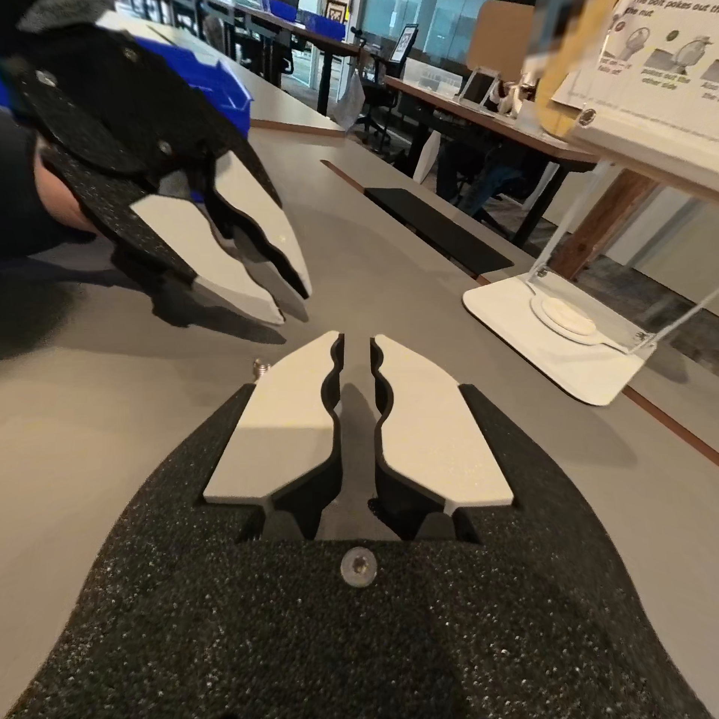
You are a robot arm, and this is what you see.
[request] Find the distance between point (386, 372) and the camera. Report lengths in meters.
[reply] 0.100 meters
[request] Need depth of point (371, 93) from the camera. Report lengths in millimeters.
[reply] 3377 millimeters
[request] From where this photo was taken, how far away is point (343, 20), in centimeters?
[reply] 333.0 centimeters
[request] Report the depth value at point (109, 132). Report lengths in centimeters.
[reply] 13.6 centimeters
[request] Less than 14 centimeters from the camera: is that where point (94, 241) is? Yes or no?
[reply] No
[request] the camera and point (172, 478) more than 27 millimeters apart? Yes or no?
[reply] Yes
